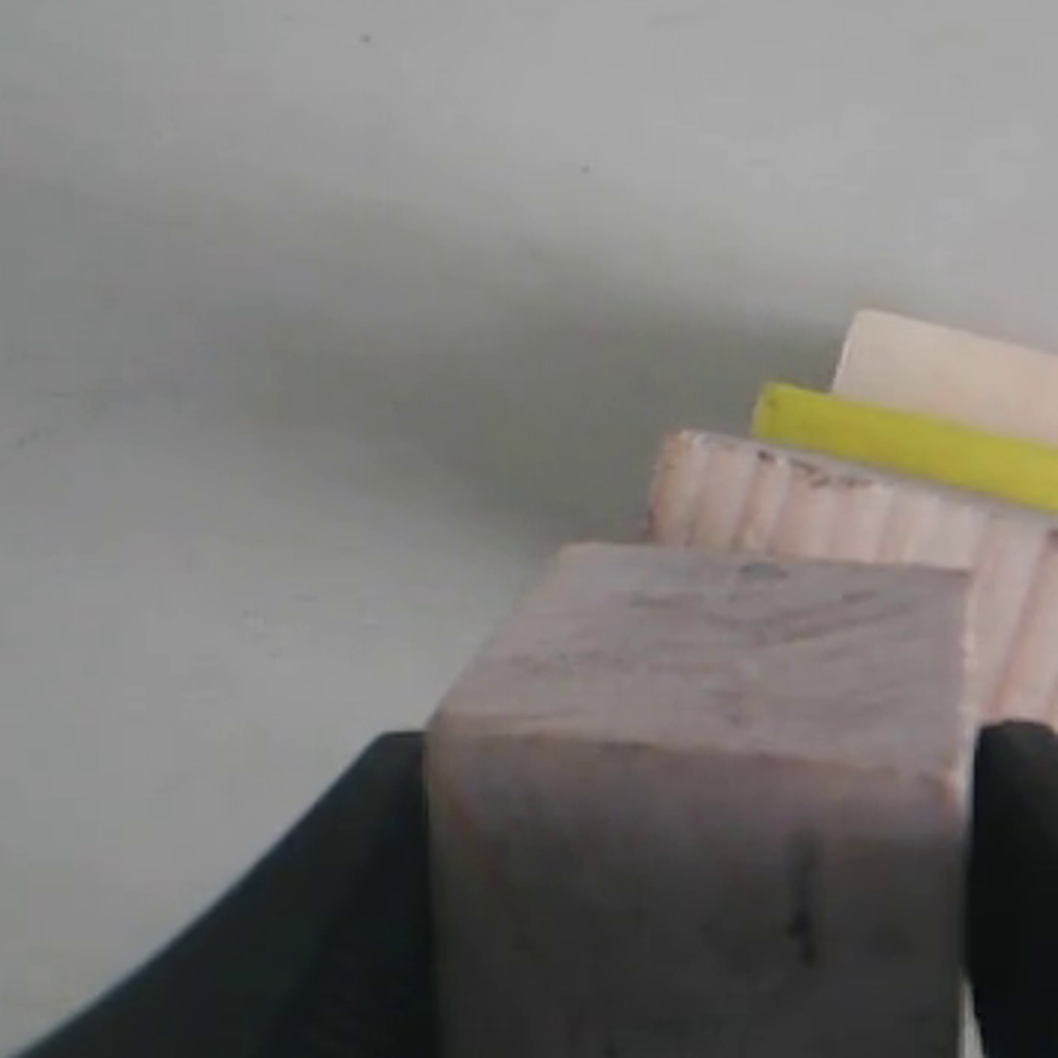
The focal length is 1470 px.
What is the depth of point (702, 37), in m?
0.37
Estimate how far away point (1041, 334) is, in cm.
33.4
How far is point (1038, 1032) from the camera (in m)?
0.10
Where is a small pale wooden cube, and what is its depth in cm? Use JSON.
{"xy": [702, 756], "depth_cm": 9.8}
